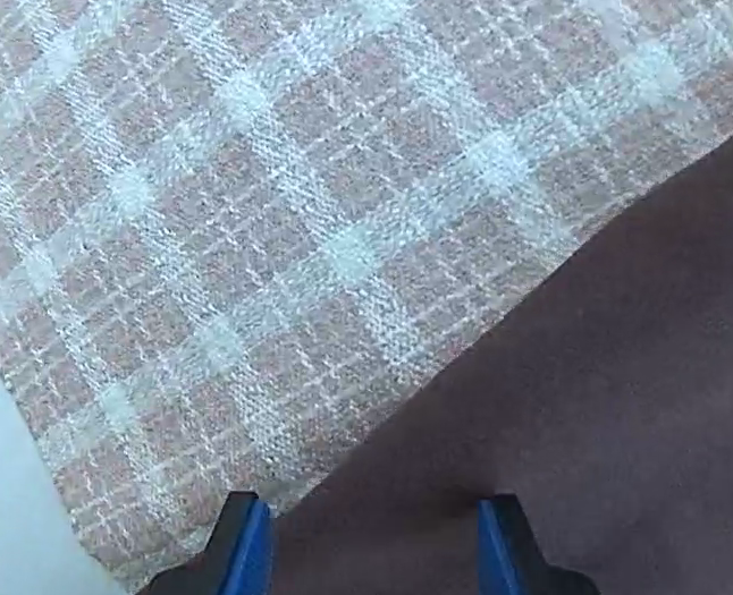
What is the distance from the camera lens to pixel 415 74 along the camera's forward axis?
0.377ft

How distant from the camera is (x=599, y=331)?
108 millimetres

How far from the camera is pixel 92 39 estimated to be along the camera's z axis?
0.12 metres

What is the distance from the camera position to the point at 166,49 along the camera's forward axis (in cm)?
12.2

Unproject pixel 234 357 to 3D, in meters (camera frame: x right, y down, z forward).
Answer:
(-0.024, 0.011, 0.126)

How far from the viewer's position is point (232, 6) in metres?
0.12

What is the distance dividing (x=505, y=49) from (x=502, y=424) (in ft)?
0.21

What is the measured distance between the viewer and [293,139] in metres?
0.12

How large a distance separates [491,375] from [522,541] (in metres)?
0.03

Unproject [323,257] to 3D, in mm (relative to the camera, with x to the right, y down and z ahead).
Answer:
(-7, -7, 121)

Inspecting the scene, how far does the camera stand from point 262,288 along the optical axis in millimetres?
123

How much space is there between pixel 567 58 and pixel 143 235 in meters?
0.08

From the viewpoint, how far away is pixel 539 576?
0.09 meters

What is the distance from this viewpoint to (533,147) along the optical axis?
0.11 metres

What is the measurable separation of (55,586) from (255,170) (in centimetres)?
10.7

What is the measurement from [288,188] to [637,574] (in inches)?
3.69

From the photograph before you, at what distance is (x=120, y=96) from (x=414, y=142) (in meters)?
0.06

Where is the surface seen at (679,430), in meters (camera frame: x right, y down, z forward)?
(0.053, 0.022, 0.107)
